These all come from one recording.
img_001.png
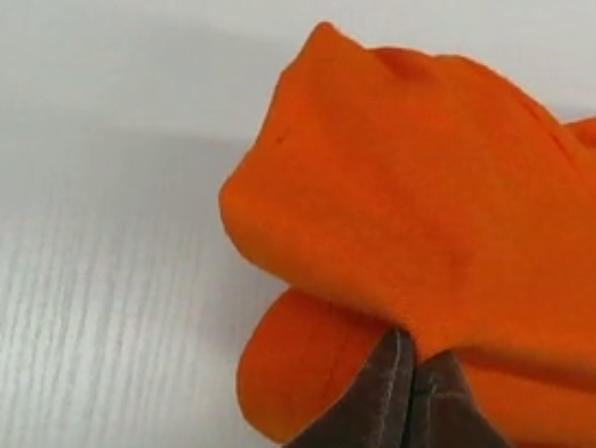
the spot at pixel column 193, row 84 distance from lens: 301 millimetres
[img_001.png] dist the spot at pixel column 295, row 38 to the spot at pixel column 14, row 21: 90 millimetres
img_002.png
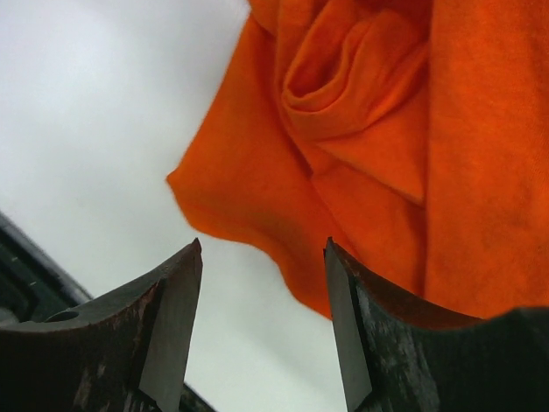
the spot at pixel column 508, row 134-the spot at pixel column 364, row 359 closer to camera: the spot at pixel column 364, row 359
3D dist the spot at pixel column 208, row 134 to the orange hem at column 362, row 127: 81 millimetres
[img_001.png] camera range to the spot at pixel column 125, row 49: 301 millimetres
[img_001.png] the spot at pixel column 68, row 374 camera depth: 275 millimetres
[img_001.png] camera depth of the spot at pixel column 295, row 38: 310 millimetres
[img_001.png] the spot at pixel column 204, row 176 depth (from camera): 295 millimetres
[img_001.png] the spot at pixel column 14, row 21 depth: 299 millimetres
